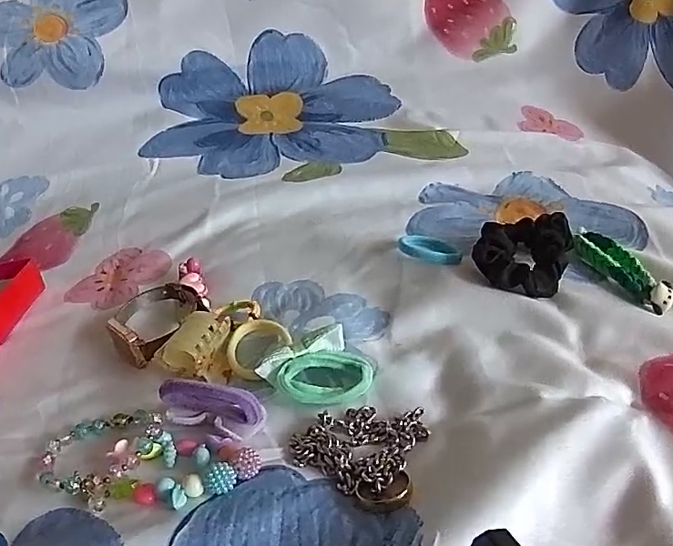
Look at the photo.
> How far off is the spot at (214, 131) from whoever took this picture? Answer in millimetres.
603 millimetres
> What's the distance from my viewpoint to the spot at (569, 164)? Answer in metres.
0.506 metres
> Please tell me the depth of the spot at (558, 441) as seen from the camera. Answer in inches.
8.4 inches
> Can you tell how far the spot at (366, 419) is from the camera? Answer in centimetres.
24.8 centimetres
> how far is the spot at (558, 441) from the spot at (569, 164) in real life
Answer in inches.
14.4 inches
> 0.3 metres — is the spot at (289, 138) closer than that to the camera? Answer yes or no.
no
